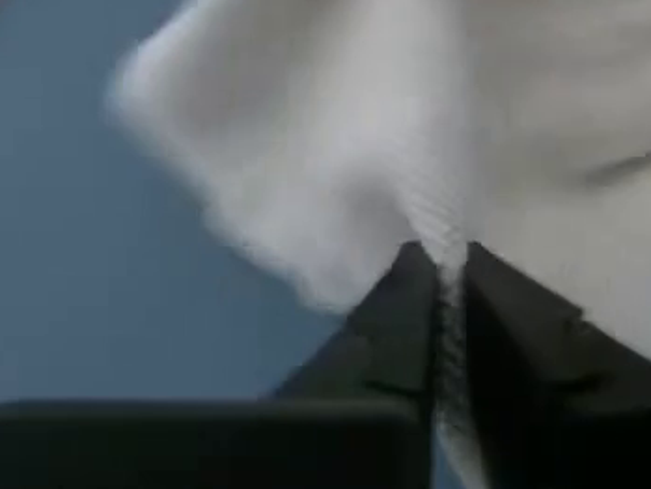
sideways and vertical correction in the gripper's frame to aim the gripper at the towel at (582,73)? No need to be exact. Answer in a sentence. In gripper coordinates, pointing the fingers straight at the towel at (582,73) calls for a shift of 0.04 metres right and 0.03 metres up.
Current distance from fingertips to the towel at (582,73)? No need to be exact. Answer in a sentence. The Euclidean distance from the gripper fingertips to the towel at (582,73) is 0.07 metres.
